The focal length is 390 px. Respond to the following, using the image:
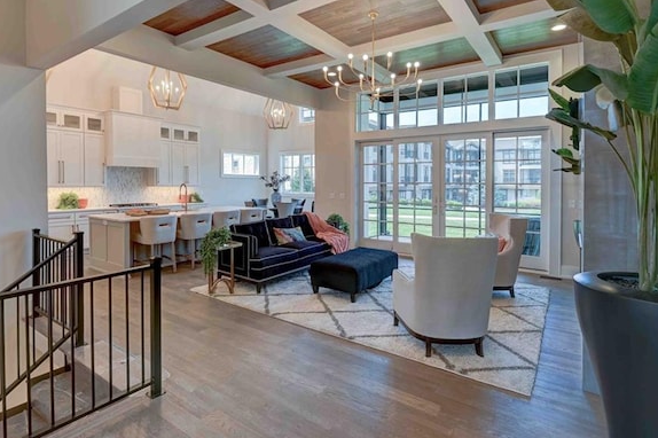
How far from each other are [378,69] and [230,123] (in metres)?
5.72

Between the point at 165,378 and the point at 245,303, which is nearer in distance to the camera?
the point at 165,378

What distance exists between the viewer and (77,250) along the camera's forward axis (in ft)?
10.9

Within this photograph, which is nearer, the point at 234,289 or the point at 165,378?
the point at 165,378

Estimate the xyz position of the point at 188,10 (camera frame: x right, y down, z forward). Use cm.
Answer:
(-160, -237, 443)

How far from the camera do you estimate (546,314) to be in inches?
169

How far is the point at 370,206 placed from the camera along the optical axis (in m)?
8.02

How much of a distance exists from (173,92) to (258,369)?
515 cm

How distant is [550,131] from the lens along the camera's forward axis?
596cm

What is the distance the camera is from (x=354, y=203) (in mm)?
8005

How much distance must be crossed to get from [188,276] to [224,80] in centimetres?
308

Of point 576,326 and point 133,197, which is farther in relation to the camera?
point 133,197

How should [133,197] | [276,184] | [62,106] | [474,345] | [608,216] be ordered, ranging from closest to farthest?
[608,216] → [474,345] → [62,106] → [133,197] → [276,184]

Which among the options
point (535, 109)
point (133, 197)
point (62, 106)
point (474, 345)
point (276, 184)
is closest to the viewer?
point (474, 345)

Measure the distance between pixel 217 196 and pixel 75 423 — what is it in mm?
8896

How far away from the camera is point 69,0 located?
3.02 m

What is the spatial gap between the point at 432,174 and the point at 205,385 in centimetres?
548

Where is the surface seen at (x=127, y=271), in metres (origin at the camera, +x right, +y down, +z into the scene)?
(-1.28, 0.33, 2.44)

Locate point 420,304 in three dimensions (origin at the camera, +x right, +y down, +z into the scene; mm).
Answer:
(746, 705, 3250)

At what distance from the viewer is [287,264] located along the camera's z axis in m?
5.36

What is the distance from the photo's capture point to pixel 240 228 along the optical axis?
5.40 metres

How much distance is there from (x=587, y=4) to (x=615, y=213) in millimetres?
1643

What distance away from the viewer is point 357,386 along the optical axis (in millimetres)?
2739
